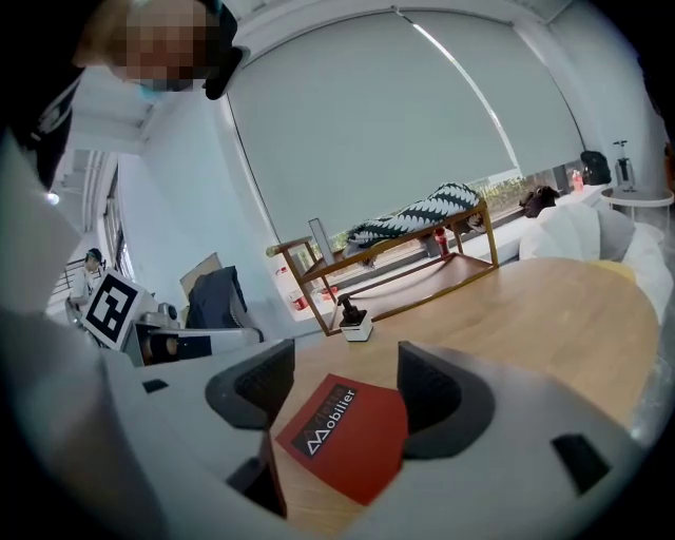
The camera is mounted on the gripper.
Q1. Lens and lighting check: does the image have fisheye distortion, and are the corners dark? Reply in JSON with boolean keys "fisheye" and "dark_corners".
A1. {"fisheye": true, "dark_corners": true}

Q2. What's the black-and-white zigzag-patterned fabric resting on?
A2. It's lying on top of the wooden-framed rack.

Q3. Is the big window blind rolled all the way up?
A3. No, it's mostly down.

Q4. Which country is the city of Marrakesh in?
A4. Morocco

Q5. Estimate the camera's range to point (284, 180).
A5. That's 92.1 centimeters.

